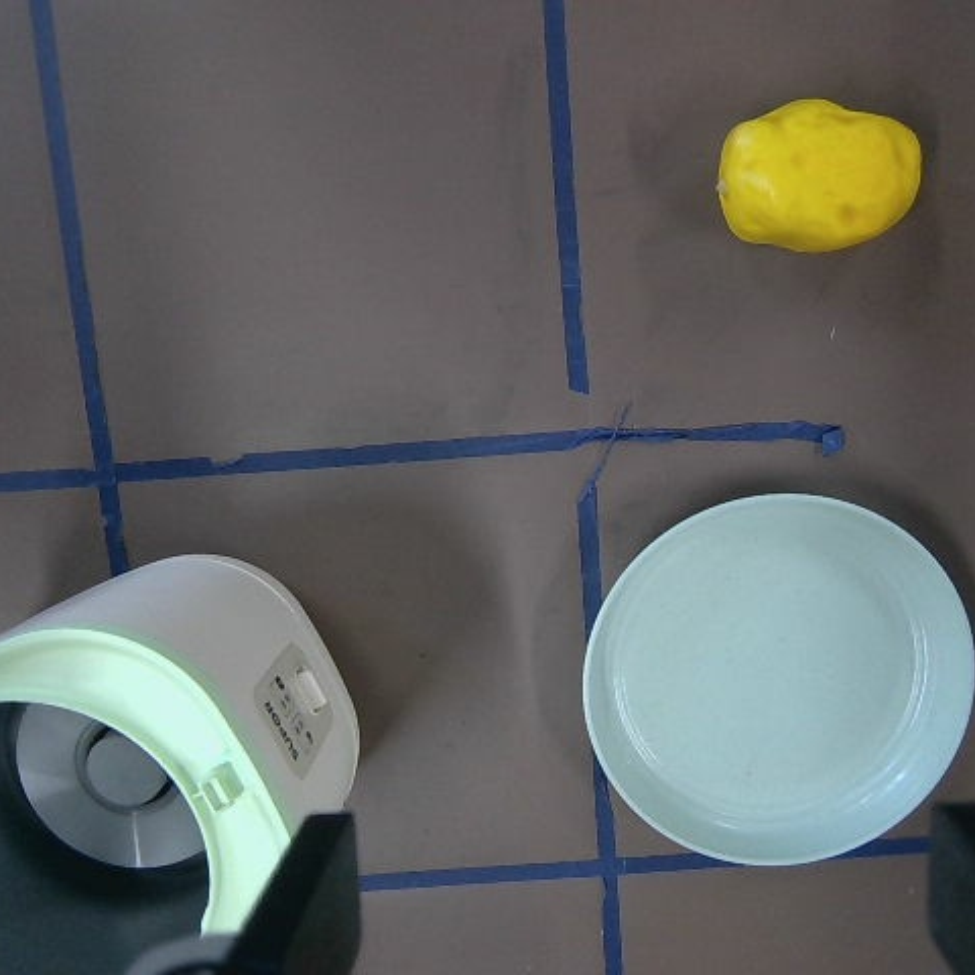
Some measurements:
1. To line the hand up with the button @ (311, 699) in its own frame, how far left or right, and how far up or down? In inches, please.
5.0 in left, 2.4 in down.
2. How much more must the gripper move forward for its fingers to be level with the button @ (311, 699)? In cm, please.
25.4 cm.
